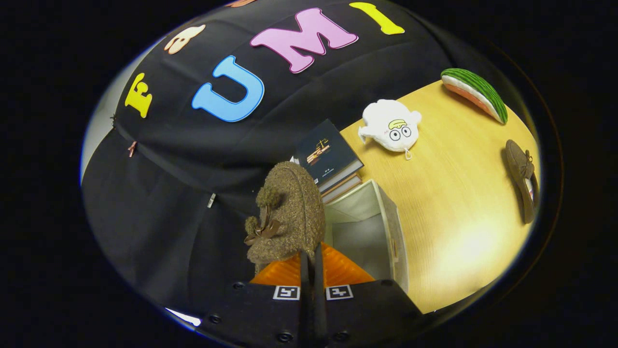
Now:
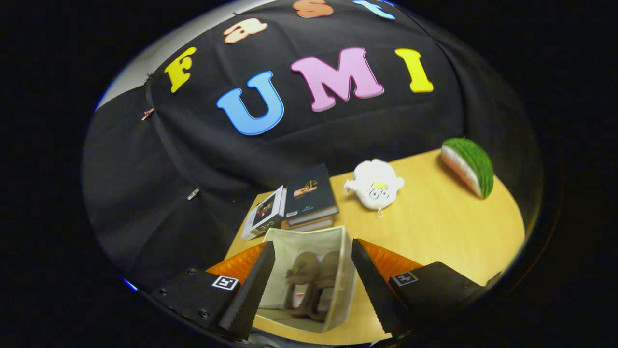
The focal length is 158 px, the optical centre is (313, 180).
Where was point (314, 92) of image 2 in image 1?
[286, 56]
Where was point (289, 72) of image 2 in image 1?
[251, 48]
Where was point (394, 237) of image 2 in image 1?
[434, 178]
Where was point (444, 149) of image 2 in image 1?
[446, 78]
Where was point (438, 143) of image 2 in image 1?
[435, 75]
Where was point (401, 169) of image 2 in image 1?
[412, 104]
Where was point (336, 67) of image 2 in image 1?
[298, 30]
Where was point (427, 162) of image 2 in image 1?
[433, 93]
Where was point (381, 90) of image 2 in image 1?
[355, 37]
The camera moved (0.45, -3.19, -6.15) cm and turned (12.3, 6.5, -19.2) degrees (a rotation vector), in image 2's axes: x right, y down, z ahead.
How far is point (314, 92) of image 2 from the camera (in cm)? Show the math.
Match in image 1: (286, 56)
Lens distortion: too large to triangulate
Depth by eye ≈ 59.5 cm
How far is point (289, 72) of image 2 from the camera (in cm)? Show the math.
Match in image 1: (251, 48)
Lens distortion: too large to triangulate
Depth by eye ≈ 53.6 cm
